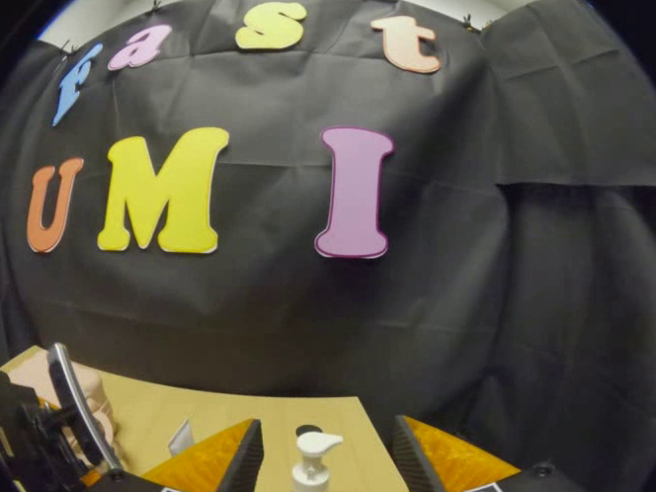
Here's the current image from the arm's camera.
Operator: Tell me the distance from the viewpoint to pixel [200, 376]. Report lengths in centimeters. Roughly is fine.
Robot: 72 centimeters
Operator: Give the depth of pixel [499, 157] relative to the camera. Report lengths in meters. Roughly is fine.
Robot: 0.85 meters
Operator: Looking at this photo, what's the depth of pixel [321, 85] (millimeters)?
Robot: 748 millimeters
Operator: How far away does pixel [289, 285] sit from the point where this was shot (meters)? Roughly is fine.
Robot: 0.74 meters
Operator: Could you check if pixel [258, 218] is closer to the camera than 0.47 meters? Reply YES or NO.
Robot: NO
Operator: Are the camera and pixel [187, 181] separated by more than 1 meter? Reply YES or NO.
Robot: NO
